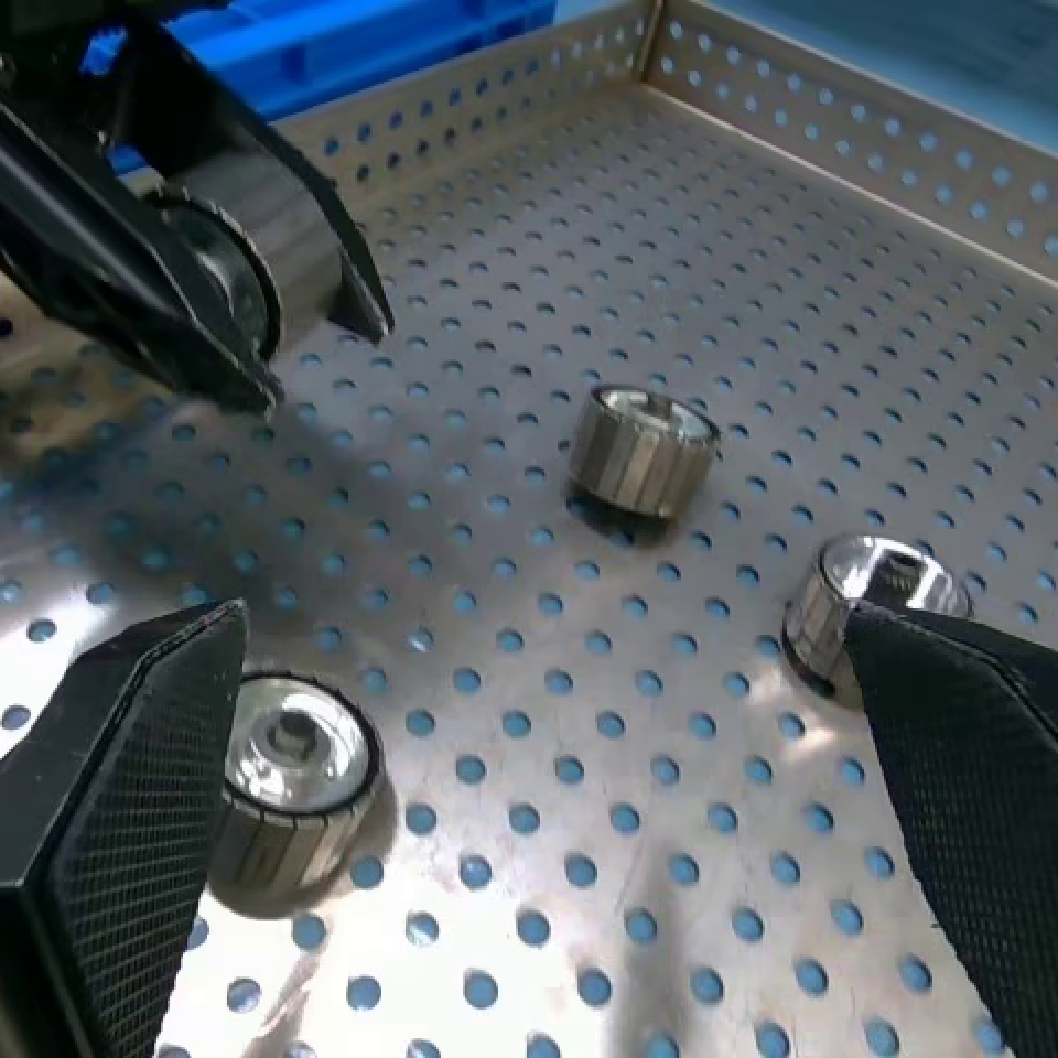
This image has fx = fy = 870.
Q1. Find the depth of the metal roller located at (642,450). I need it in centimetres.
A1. about 21.3 cm

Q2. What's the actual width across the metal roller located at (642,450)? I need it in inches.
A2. about 1.3 in

